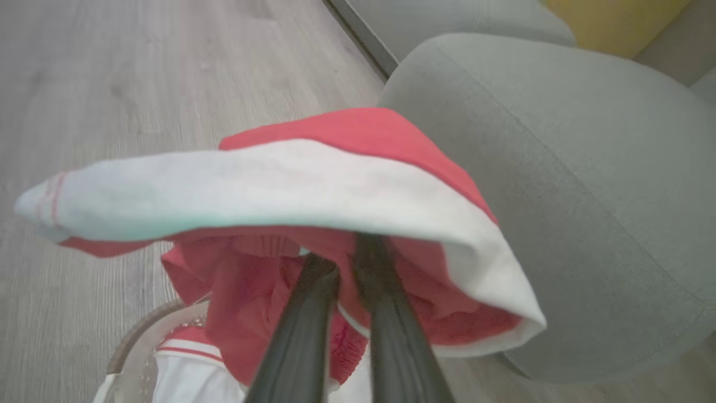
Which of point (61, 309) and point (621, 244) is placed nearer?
point (621, 244)

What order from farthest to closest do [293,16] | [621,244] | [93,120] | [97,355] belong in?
[293,16]
[93,120]
[97,355]
[621,244]

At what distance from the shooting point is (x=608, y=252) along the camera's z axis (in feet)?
0.923

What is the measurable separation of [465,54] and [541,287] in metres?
0.352

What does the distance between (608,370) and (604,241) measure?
160mm

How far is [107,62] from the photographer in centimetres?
67.6

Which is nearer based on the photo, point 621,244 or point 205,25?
point 621,244

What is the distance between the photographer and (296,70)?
34.84 inches

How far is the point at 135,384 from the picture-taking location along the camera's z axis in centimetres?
25.6

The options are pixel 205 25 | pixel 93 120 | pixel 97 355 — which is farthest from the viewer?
pixel 205 25

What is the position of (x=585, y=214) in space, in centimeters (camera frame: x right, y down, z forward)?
(25.7, 2.5, 29.7)

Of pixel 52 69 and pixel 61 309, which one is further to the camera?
pixel 52 69

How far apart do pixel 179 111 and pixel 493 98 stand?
0.669 m

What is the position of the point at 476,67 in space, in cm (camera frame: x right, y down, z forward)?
(18.2, -18.7, 40.6)

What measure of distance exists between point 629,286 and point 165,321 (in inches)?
19.10

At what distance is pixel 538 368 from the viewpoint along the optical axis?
0.352 m

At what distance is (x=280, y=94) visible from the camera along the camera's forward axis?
31.02 inches

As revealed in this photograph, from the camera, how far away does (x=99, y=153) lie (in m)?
0.521

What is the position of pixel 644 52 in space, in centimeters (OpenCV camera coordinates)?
(107.0, -51.8, 94.0)

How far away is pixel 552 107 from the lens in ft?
1.169

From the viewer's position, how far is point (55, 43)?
66.5cm

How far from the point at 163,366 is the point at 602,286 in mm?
479

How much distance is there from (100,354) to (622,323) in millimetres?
639
